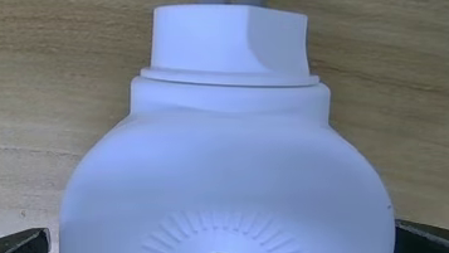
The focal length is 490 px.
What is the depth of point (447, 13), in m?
0.104
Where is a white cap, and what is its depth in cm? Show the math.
Position in the image: (232, 45)
Edge pixels: (152, 42), (304, 47)
Apparent size = √((304 − 152)² + (47 − 42)²) = 152 px
True size ≈ 2.6 cm
Distance = focal length × true size ÷ apparent size = 490 × 2.6 ÷ 152 = 8.4 cm
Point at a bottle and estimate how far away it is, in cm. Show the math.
Position in the image: (225, 225)
Edge pixels: (91, 148), (382, 185)
Apparent size = √((382 − 91)² + (185 − 148)²) = 293 px
True size ≈ 4.9 cm
Distance = focal length × true size ÷ apparent size = 490 × 4.9 ÷ 293 = 8.2 cm
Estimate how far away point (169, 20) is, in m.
0.082
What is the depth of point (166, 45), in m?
0.083
